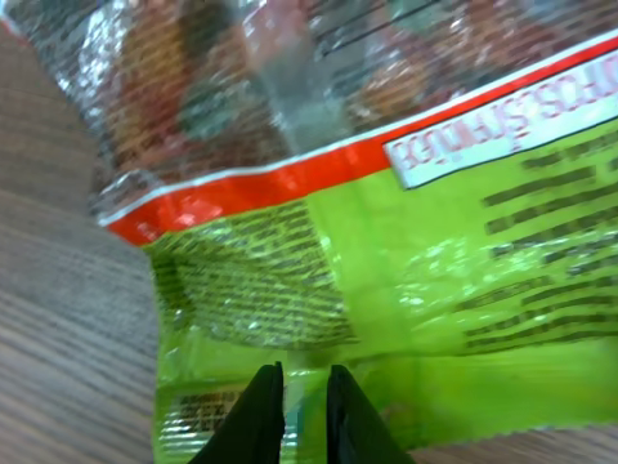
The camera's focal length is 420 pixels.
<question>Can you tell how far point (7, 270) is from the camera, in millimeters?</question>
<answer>Seen from the camera, point (7, 270) lies at a depth of 154 millimeters.</answer>
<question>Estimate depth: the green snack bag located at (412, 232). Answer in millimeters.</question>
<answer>The image puts the green snack bag located at (412, 232) at a depth of 83 millimeters.</answer>
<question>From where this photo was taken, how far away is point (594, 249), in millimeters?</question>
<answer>The distance between the lens and point (594, 249) is 77 millimeters.</answer>
